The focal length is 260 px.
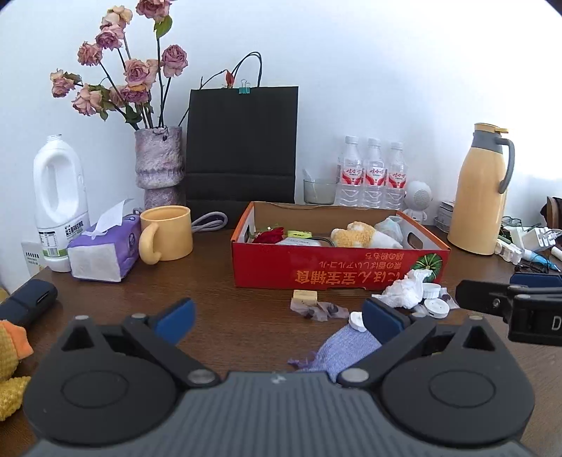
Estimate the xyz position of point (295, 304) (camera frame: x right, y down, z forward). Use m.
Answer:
(0.020, 0.085, 0.315)

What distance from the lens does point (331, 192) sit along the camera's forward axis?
642 mm

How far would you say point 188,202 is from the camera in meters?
0.59

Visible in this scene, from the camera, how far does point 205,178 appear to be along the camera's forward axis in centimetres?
57.8

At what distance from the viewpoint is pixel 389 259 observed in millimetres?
346

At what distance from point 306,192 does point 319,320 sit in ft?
1.31

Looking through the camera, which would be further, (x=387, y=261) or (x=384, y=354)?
(x=387, y=261)

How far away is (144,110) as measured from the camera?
0.50m

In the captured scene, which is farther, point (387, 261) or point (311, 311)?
point (387, 261)

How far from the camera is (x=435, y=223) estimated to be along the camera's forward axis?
0.70 m

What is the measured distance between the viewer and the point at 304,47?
558 mm

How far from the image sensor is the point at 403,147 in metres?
0.64

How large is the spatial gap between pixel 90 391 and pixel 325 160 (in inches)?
27.01

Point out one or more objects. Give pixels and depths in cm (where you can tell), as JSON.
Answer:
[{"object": "yellow mug", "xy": [168, 231], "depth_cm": 41.8}, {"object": "white jug", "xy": [58, 200], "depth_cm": 35.0}, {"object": "clear wrapper", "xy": [319, 309]}, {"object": "black bag", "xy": [242, 148], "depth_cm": 55.4}, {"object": "small yellow block", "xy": [304, 296], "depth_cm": 33.7}, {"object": "lilac cloth", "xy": [346, 347], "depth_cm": 25.4}]

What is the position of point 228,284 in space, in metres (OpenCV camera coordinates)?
(-0.075, 0.072, 0.378)

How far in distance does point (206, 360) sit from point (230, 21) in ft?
2.53

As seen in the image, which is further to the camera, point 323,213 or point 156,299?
point 323,213
